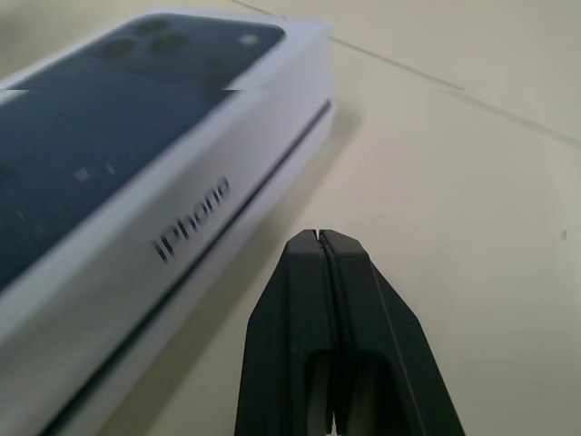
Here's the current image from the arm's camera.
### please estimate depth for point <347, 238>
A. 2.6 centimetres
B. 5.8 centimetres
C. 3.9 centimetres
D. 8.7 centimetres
D

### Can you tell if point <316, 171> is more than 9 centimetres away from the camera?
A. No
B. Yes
B

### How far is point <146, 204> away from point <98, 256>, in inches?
0.6 inches.

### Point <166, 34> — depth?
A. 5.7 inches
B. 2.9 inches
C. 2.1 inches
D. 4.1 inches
A

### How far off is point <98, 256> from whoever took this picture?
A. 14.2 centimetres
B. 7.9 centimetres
B

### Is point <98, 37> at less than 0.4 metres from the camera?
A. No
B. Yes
B

